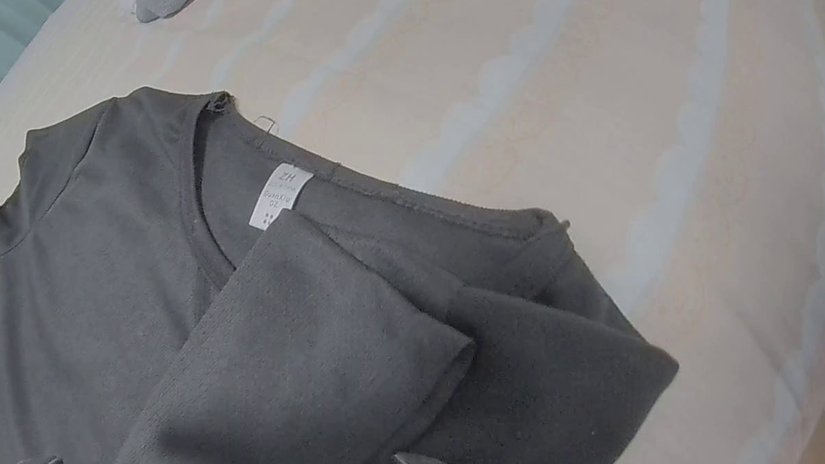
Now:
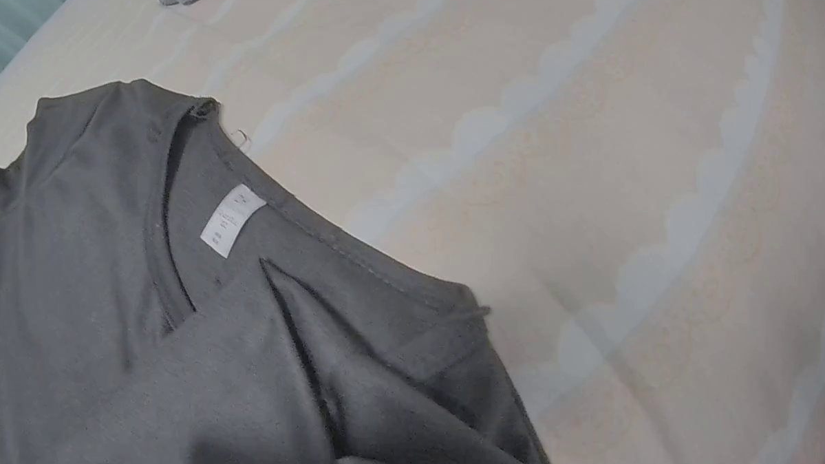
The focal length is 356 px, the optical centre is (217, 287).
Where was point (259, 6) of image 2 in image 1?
[248, 5]
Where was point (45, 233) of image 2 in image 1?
[63, 257]
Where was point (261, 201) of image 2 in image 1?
[308, 174]
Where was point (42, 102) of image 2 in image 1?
[30, 134]
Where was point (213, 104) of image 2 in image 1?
[228, 97]
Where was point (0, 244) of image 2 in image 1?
[11, 279]
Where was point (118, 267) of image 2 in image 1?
[159, 271]
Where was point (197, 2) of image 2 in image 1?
[179, 13]
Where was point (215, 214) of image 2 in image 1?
[262, 196]
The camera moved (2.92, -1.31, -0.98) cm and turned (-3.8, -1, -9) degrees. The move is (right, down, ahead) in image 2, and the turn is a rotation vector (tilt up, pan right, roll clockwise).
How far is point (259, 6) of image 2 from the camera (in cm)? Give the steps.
Match in image 1: (248, 5)
Lens distortion: too large to triangulate
Depth ~ 21.4 cm
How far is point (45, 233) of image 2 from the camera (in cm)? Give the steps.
Match in image 1: (63, 257)
Lens distortion: too large to triangulate
Depth ~ 24.8 cm
